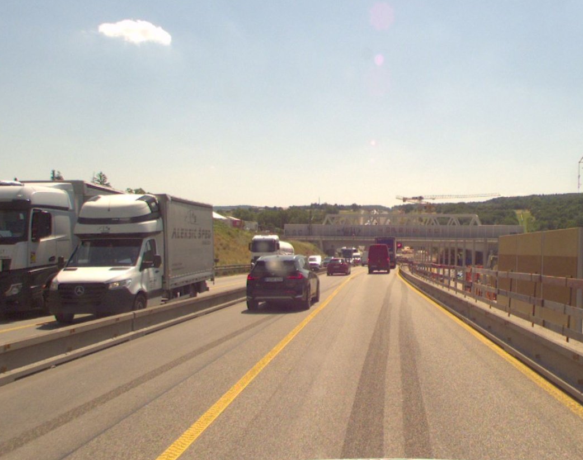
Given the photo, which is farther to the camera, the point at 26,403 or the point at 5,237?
the point at 5,237

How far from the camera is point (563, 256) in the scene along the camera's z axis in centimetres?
2340

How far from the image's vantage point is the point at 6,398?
6439 millimetres

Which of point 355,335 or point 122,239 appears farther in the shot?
point 122,239

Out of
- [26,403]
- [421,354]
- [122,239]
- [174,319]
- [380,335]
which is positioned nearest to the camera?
[26,403]

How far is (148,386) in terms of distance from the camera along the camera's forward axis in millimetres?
6790

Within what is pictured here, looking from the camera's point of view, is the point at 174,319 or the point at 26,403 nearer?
the point at 26,403

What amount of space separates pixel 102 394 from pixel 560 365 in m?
5.30

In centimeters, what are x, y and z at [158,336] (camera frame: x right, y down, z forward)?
(-256, 213, 1124)

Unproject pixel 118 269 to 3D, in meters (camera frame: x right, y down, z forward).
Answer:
(-4.20, 1.00, 14.25)

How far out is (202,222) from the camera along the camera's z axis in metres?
18.8

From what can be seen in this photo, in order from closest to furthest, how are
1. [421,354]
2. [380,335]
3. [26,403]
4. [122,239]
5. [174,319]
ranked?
[26,403] < [421,354] < [380,335] < [174,319] < [122,239]

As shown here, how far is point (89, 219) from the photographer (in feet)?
50.2

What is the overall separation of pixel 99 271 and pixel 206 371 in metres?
7.52

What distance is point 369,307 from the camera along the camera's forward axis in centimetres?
1630

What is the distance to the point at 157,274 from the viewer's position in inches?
593

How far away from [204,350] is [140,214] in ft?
22.3

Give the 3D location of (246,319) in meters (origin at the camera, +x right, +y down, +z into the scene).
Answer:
(-1.03, 2.25, 13.77)

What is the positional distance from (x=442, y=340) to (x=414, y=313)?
4.76 meters

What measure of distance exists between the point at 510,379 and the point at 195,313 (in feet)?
31.9

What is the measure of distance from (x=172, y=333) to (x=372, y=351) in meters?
4.76

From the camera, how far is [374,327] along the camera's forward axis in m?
11.5

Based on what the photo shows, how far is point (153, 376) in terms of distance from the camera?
7300 mm
